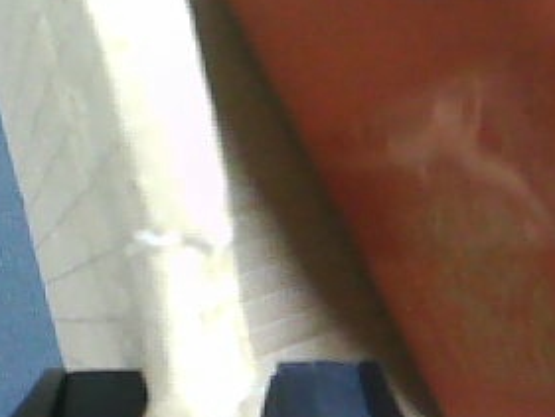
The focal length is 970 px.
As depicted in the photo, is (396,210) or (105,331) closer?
(105,331)

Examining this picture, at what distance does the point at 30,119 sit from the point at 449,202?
5.47 inches

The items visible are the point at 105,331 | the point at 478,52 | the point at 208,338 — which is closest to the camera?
the point at 208,338

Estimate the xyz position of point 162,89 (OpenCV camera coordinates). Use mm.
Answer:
(-11, -11, 89)

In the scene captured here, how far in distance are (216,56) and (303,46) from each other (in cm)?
3.6

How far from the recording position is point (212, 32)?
298mm

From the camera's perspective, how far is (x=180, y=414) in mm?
85

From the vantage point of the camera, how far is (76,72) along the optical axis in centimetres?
10.2

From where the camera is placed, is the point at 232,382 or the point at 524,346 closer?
the point at 232,382

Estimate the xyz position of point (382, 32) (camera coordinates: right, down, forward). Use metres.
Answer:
(0.027, -0.045, 0.252)

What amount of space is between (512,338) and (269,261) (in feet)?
0.23

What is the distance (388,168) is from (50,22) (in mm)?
171

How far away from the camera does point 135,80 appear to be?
89 mm

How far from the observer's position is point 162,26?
9.1 centimetres

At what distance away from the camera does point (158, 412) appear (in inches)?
3.35

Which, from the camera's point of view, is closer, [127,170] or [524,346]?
[127,170]

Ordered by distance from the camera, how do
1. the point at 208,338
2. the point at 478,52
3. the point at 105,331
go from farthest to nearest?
the point at 478,52, the point at 105,331, the point at 208,338

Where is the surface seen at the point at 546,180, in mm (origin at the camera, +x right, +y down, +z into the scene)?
(60, -6, 228)

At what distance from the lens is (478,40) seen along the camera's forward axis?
22.4 cm

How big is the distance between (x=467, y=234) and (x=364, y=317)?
0.05m

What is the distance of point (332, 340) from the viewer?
296mm

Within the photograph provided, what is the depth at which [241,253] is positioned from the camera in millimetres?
289
